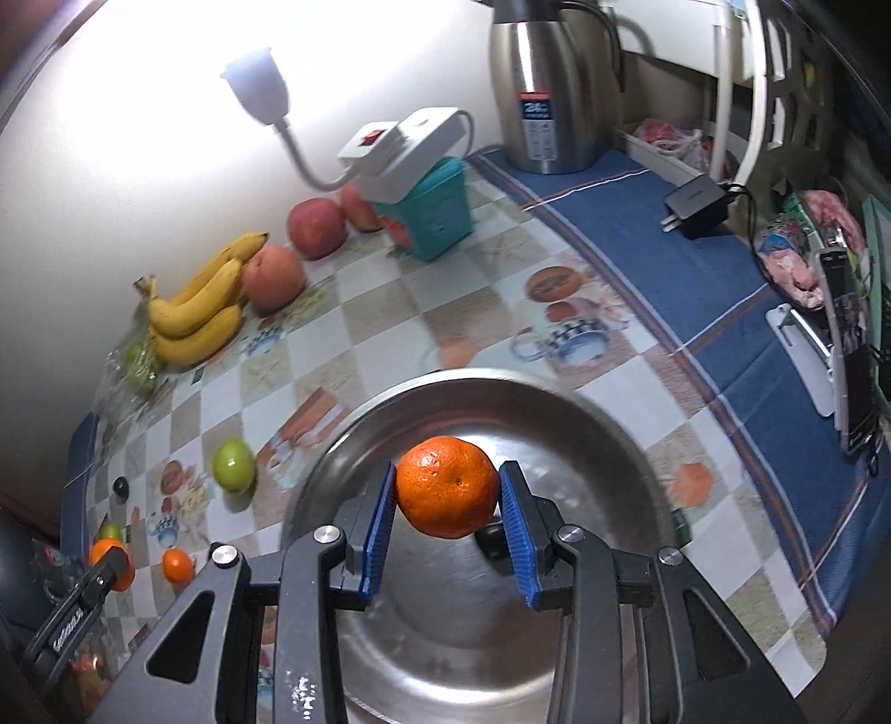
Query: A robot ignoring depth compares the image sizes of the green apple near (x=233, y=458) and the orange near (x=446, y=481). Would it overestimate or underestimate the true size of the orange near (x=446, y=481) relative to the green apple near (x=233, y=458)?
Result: Overestimate
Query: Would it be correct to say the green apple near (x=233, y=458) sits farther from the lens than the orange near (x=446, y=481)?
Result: Yes
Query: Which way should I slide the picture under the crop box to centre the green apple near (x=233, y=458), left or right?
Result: Right
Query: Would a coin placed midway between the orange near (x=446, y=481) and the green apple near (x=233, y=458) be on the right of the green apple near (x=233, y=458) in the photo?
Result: Yes
